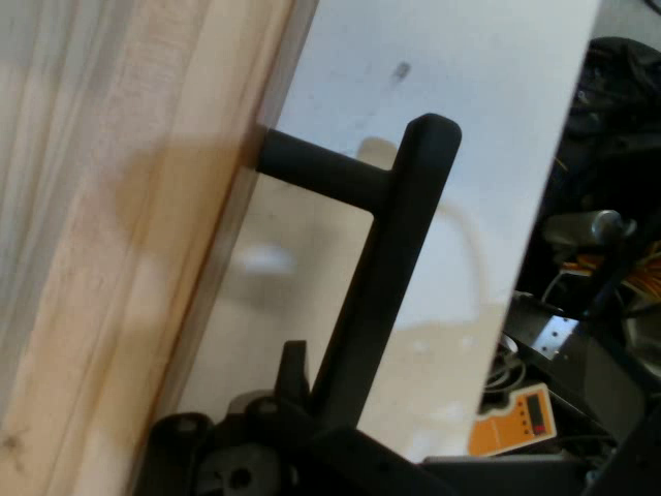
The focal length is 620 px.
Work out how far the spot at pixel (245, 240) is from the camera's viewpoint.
roughly 24.7 cm
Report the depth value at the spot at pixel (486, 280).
roughly 26.3 cm
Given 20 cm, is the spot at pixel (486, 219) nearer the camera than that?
nope
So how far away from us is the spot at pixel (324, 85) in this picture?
roughly 24.0 cm
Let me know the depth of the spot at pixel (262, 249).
roughly 25.0 cm
